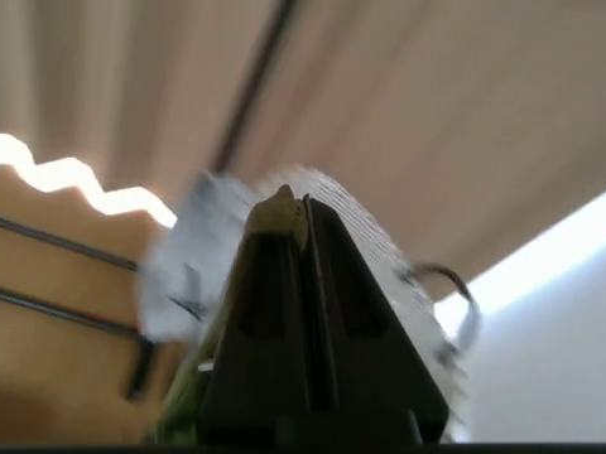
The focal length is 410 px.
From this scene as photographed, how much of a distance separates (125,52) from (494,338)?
1.002 meters

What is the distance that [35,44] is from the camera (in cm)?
77.7

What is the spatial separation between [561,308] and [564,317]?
1.9 centimetres

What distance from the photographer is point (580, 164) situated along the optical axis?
2.714ft

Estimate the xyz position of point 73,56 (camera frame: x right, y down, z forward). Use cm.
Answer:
(-45.8, -34.2, 78.1)

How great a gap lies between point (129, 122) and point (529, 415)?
1054 mm

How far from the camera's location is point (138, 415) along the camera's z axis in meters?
0.735

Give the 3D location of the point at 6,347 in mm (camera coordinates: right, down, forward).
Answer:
(-528, 216, 684)

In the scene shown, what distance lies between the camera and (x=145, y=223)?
38.17 inches

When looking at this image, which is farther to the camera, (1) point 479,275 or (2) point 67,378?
(1) point 479,275

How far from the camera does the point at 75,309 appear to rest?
786mm

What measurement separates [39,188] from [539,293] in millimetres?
1123

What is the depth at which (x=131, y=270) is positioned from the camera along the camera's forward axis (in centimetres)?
90.1

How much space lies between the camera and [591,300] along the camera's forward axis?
811 mm

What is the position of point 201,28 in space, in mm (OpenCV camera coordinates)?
(-189, -368, 747)

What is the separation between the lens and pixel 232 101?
0.883m

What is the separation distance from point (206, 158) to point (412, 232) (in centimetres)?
53.9

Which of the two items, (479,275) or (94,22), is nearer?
(94,22)

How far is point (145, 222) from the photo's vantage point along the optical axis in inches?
38.26

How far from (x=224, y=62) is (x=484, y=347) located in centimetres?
84.6
